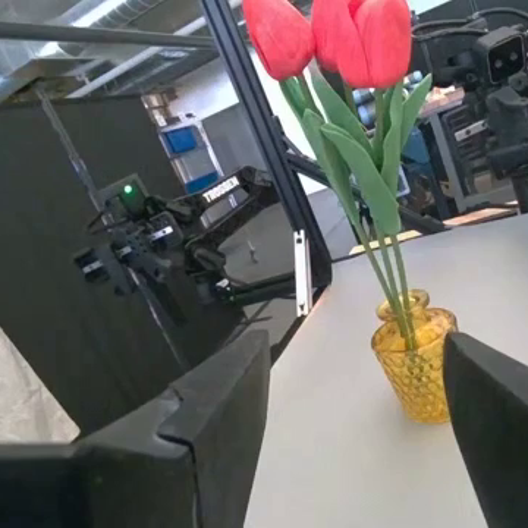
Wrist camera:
Q1. how far forward must the claw go to be level with the vase located at x=412, y=367
[millimeters]
A1. About 218 mm.

Q2. What's the horizontal offset of the vase located at x=412, y=367 from the tool tip in this view? [millimeters]
A2. Right by 63 mm.

Q3. Per the end effector's camera, does it need to go up or down to point at the vase located at x=412, y=367?
A3. Down.

